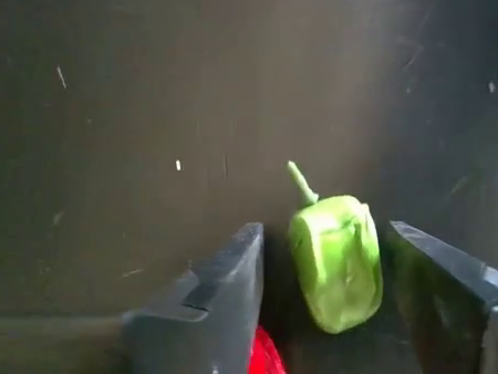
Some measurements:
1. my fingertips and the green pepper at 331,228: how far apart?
0.012 m.
